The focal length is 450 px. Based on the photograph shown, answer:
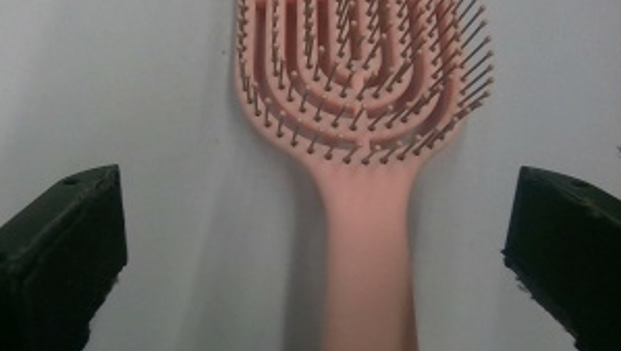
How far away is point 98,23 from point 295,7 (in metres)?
0.065

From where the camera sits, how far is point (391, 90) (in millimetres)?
124

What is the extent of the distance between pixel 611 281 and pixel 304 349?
77 millimetres

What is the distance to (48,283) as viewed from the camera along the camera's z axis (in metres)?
0.063

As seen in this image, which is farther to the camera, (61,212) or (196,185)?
(196,185)

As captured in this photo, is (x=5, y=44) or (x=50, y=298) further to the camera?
(x=5, y=44)

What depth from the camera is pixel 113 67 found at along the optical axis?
0.138 meters

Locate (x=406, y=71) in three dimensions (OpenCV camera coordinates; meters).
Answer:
(0.027, -0.029, 0.128)

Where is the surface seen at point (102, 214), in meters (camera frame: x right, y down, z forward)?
(-0.038, 0.007, 0.080)

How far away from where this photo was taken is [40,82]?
135 millimetres

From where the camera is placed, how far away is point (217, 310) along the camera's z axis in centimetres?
12.5

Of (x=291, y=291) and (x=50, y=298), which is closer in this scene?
(x=50, y=298)

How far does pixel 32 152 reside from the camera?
0.427ft

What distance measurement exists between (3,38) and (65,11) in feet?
0.072

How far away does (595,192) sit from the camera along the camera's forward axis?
0.083 m

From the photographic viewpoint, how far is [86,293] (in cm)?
7.3

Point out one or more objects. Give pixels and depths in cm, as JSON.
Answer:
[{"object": "handle", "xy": [366, 283], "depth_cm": 10.5}]
